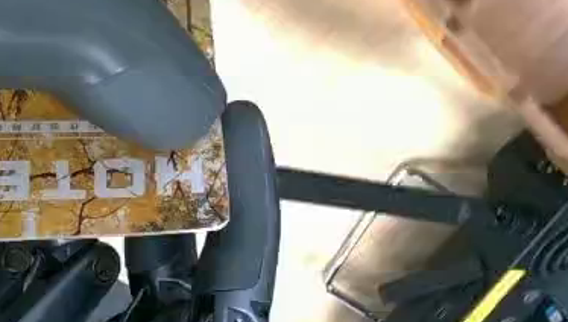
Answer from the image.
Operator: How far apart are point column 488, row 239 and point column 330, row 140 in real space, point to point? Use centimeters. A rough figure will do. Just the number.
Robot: 9
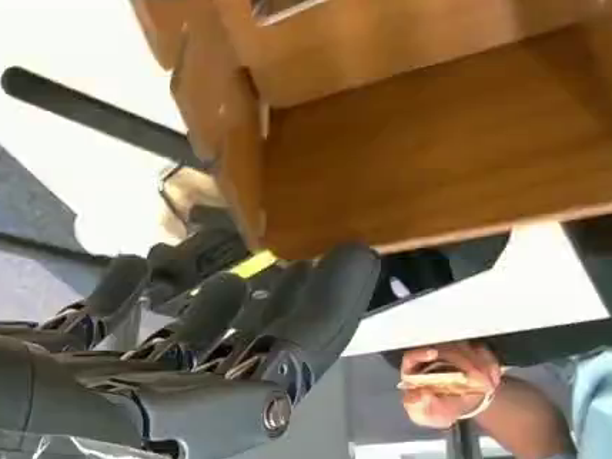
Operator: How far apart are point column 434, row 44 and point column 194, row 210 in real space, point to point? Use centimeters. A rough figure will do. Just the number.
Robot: 17
